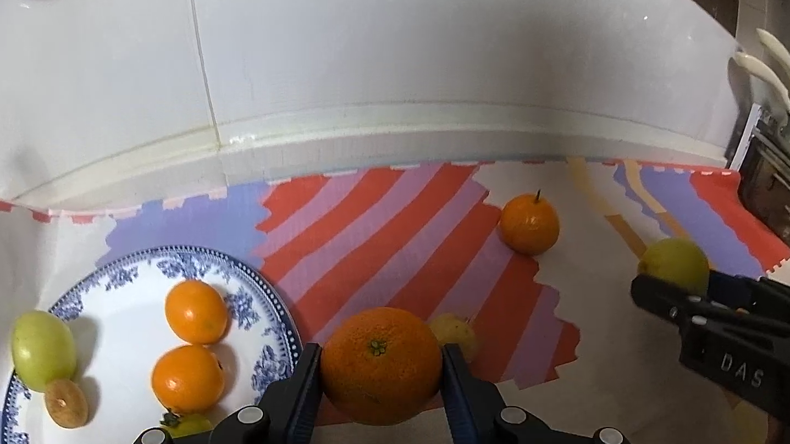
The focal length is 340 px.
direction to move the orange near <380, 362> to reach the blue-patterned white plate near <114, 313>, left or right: left
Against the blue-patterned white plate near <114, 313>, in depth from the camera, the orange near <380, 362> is closer.
